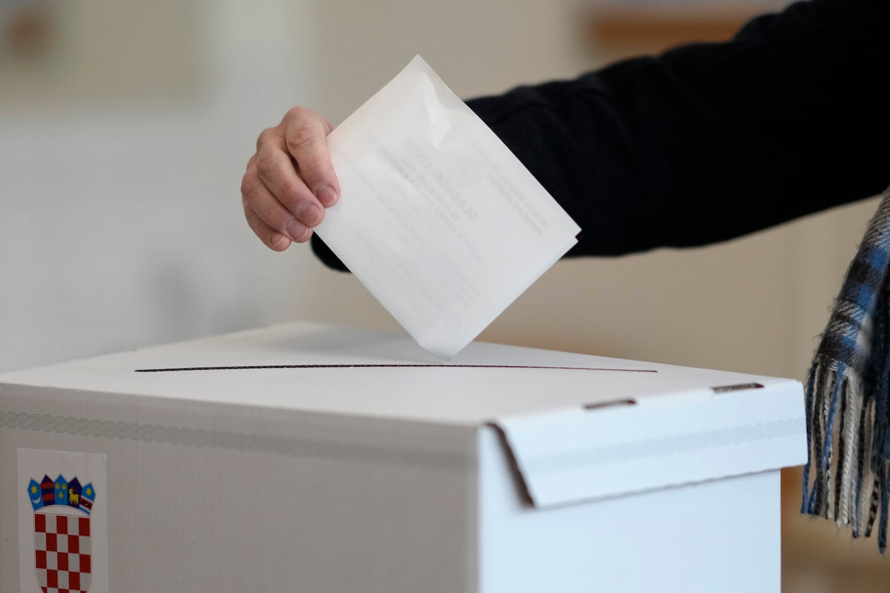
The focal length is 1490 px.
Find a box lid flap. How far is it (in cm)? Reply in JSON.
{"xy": [657, 439], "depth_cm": 84.4}
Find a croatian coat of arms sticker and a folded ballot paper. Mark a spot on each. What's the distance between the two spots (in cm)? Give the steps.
Croatian coat of arms sticker: pixel (63, 550), depth ≈ 90.0 cm
Folded ballot paper: pixel (439, 211), depth ≈ 94.4 cm
Offset across the image ≈ 30.6 cm
Depth offset = 94.4 − 90.0 = 4.4 cm
Distance = √(offset across the image² + depth offset²) = √(30.6² + 4.4²) = 30.9 cm
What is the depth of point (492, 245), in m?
0.942
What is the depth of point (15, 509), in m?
0.915
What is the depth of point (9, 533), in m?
0.919
